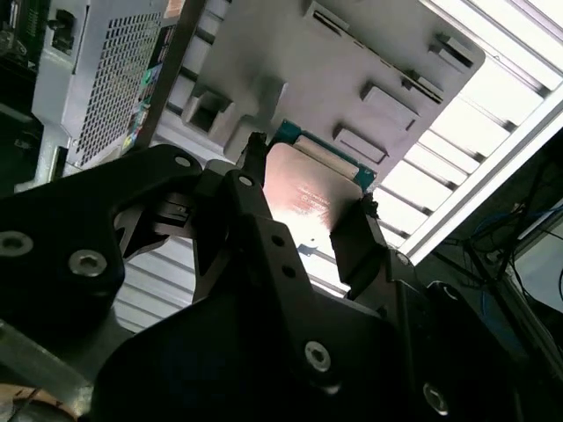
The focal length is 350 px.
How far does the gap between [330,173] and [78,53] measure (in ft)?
0.465

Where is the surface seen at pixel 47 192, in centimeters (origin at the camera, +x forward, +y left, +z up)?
(7.4, 5.0, 0.4)

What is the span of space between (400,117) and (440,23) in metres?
0.083

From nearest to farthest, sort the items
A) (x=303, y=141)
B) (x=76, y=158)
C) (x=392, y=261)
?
(x=392, y=261) → (x=303, y=141) → (x=76, y=158)

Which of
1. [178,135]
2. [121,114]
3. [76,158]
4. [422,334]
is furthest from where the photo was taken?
[178,135]

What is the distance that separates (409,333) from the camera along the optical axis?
80 millimetres

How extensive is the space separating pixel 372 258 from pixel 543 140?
335 mm

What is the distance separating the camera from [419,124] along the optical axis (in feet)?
1.124

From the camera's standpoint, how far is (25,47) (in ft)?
1.036

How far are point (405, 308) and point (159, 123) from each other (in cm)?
34.4

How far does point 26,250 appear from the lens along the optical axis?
0.061 metres

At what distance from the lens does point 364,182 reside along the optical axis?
14.6 cm

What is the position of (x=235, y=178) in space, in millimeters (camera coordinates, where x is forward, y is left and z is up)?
(107, 14, 9)

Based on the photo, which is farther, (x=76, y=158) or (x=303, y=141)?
(x=76, y=158)

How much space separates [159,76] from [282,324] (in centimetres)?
32.2

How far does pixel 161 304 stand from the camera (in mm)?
521

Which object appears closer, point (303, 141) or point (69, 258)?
point (69, 258)

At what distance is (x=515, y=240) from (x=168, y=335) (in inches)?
53.33

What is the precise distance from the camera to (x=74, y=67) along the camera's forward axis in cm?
17.8

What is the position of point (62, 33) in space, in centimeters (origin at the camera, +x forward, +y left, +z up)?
(16.9, 10.7, 8.6)

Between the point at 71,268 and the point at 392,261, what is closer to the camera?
the point at 71,268

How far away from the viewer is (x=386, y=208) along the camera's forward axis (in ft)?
1.335

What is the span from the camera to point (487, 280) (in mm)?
1109
